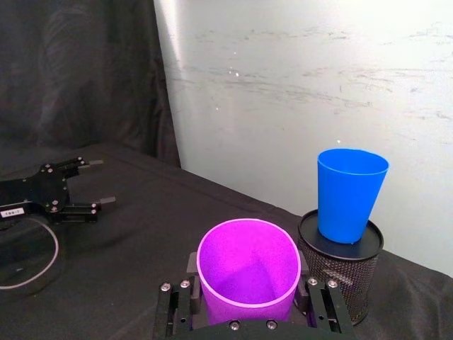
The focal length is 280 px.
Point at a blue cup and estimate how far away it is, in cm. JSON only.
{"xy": [351, 175], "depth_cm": 24.0}
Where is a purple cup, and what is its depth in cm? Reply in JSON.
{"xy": [248, 258], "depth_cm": 16.6}
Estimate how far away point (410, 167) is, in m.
0.618
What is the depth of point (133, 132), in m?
0.911
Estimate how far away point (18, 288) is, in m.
0.356
